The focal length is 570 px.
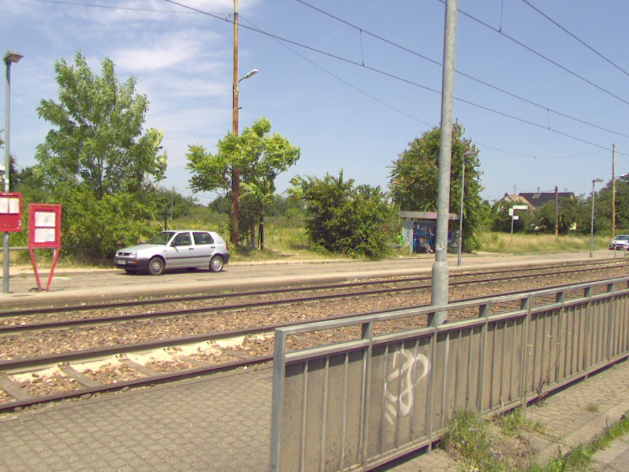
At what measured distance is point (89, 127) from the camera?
2021 centimetres

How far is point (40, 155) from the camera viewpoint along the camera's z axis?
19.8 m

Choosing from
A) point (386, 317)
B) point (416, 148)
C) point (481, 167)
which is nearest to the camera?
point (386, 317)

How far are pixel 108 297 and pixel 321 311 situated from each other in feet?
13.7

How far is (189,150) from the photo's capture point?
2569 cm

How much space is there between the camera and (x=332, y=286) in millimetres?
15248

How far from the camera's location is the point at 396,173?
132 feet

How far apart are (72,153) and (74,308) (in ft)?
34.8

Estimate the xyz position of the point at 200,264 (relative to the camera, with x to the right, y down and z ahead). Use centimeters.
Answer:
(-383, 92, 1884)

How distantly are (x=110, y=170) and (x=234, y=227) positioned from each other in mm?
6322

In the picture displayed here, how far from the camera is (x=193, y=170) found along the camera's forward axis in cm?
2617

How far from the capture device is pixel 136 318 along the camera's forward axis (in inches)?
361

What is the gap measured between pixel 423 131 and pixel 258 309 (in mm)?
30160

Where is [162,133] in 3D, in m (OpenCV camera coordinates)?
(-6.03, -3.93, 22.15)

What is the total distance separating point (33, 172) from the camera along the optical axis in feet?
61.4

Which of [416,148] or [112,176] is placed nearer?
[112,176]

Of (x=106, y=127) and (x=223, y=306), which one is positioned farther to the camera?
(x=106, y=127)

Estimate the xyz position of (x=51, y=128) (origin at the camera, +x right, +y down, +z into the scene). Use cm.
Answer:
(-963, -381, 1990)

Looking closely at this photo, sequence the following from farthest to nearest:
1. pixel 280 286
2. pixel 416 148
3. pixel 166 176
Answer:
pixel 416 148, pixel 166 176, pixel 280 286

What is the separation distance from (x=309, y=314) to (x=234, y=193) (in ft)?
50.7

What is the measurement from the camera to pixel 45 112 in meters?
19.3

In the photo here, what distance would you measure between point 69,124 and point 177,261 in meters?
7.35

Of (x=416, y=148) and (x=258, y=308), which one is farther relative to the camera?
(x=416, y=148)
